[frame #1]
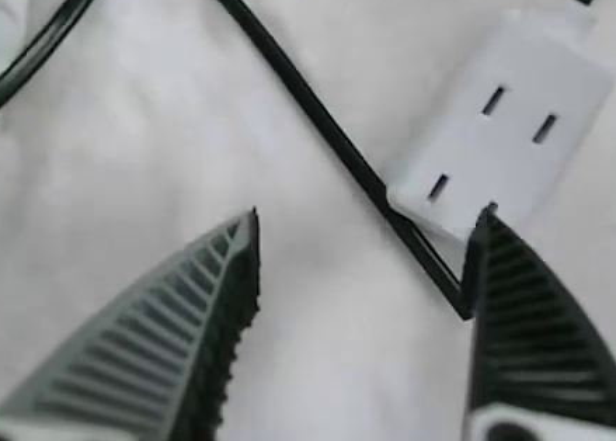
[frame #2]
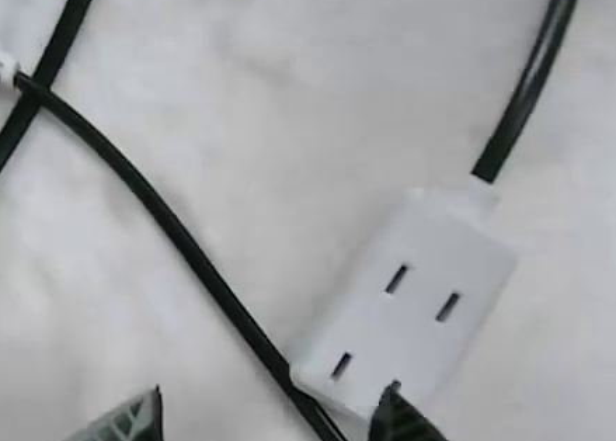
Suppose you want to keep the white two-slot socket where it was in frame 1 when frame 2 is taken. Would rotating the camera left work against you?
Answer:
no
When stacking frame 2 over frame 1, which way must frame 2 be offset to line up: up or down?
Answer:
up
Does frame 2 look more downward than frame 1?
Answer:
no
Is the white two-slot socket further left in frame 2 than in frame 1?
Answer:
yes
